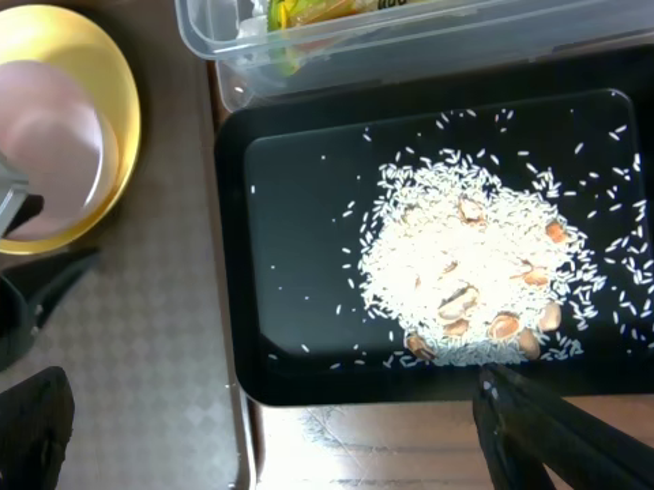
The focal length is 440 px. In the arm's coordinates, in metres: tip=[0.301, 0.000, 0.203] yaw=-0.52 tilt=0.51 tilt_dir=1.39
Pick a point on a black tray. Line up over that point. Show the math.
Black tray: at (636, 86)
Where the gripper would land: (321, 309)
Gap right in the image: about 0.187 m
Gap up in the image: about 0.137 m
Image right, in the arm's axes = (cos(yaw), sin(yaw)) = (cos(-0.52), sin(-0.52)) = (0.868, -0.497)
Image up, in the arm's axes = (-sin(yaw), cos(yaw)) = (0.497, 0.868)
Move = gap right * image right + gap up * image up = 0.187 * (0.868, -0.497) + 0.137 * (0.497, 0.868) = (0.230, 0.026) m
Goal = tip + move = (0.301, 0.000) + (0.230, 0.026) = (0.531, 0.026) m
Distance to move = sqrt(0.230^2 + 0.026^2) = 0.231 m
Lined up before the move (within 0.02 m)? 0.231 >= 0.02, so no
